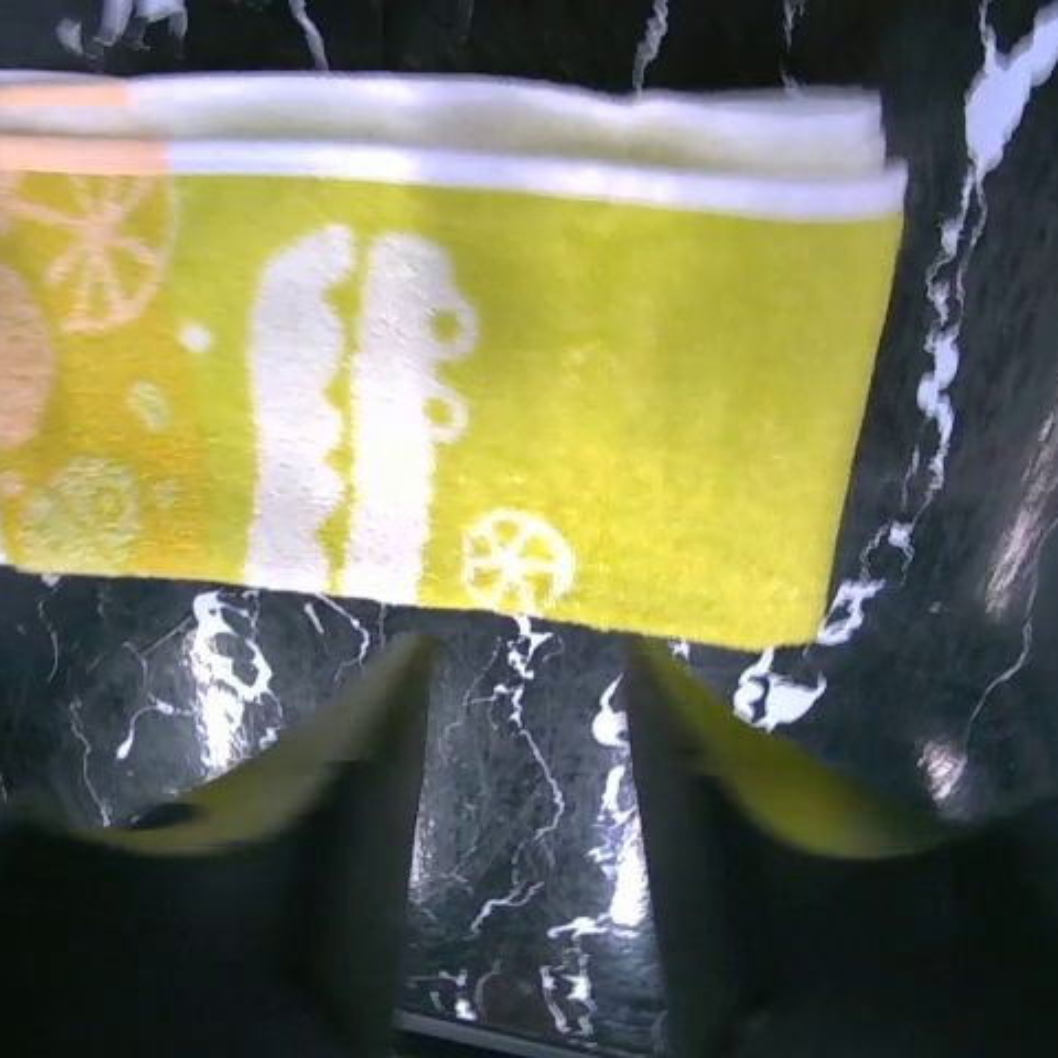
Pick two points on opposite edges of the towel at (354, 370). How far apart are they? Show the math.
Physical size ~ 12.6 cm
Edge pixels: (345, 595), (366, 75)
Size in the image = sqrt((366 - 345)**2 + (595 - 75)**2) = 520 px
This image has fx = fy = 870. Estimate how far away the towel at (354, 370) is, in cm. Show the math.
Distance = focal length * physical size / size in the image = 870 * 12.6 / 520 = 21.1 cm
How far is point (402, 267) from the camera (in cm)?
18.7
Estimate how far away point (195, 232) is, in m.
0.192
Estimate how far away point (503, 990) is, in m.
0.347
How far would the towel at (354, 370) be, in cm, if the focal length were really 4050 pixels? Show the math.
Distance = focal length * physical size / size in the image = 4050 * 12.6 / 520 = 98.1 cm
